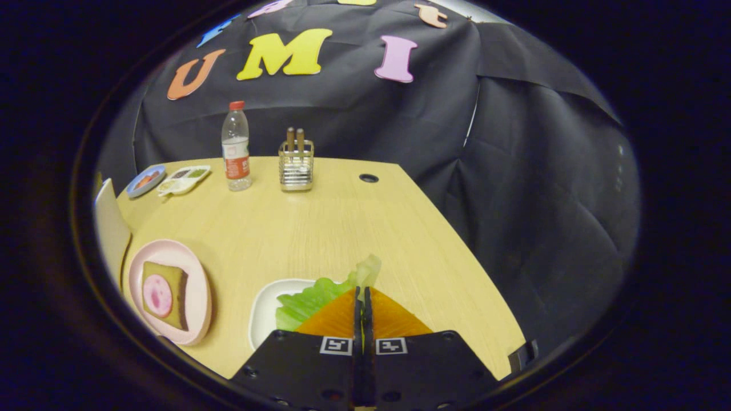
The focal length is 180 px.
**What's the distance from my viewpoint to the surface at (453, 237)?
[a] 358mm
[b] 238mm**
[a]

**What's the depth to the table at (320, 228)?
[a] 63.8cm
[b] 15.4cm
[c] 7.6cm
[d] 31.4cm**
[d]

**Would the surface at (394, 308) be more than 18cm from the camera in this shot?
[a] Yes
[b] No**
[b]

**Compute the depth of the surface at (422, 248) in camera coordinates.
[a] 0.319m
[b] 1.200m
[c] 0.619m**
[a]

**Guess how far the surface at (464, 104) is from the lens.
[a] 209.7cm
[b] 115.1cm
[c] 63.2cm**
[c]

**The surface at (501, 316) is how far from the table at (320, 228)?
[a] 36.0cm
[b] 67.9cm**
[a]

